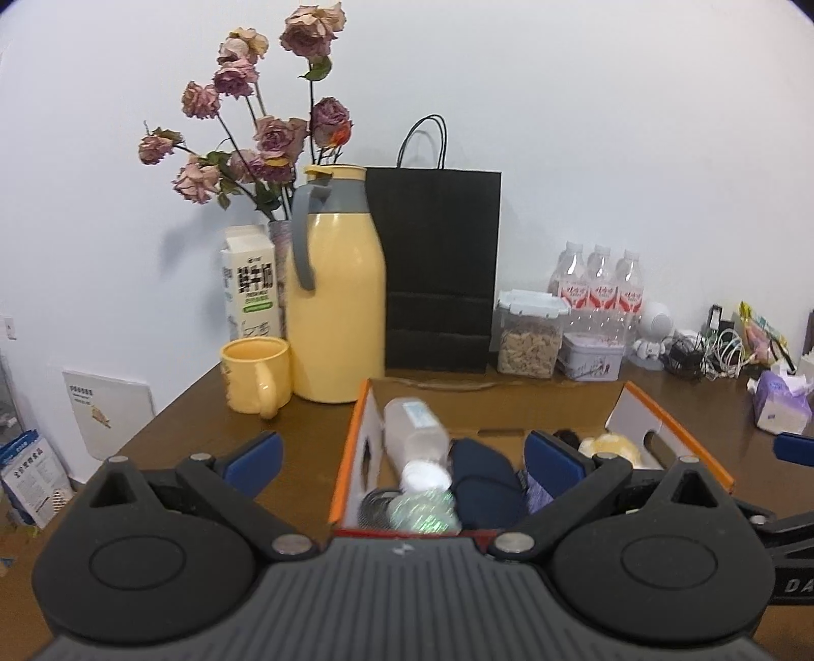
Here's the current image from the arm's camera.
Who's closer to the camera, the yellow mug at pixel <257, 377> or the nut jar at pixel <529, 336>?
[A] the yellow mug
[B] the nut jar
[A] the yellow mug
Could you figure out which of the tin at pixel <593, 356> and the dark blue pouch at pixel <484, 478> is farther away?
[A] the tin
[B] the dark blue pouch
[A] the tin
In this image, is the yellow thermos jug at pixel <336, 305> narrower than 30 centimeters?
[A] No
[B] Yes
[B] Yes
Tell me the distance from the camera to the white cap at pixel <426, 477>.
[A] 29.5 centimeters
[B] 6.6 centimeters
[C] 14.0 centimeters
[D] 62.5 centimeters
[A] 29.5 centimeters
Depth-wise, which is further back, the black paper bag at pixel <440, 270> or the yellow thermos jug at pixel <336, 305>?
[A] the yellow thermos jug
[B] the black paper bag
[B] the black paper bag
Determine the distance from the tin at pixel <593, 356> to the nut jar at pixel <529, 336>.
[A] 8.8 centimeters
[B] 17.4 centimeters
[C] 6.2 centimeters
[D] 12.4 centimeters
[D] 12.4 centimeters
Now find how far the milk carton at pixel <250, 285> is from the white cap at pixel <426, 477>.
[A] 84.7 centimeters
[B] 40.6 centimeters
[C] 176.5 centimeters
[B] 40.6 centimeters
